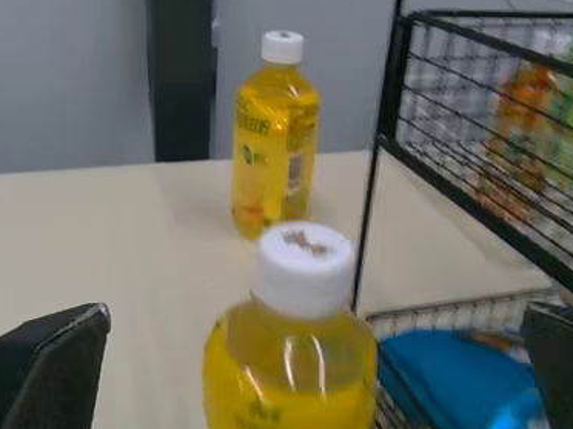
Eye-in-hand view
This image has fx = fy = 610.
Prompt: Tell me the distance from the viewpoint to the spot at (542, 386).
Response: about 3.8 in

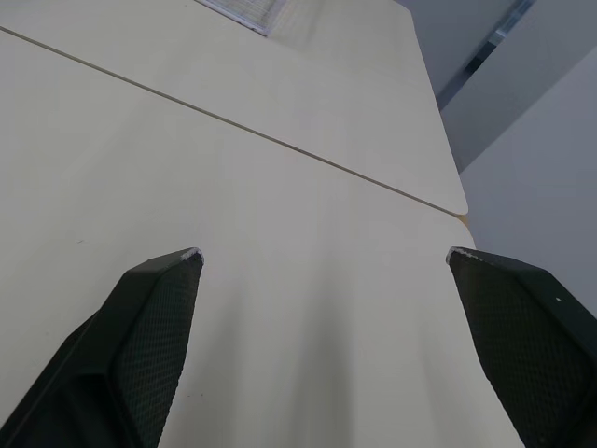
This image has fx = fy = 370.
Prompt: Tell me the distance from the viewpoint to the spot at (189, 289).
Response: about 3.5 in

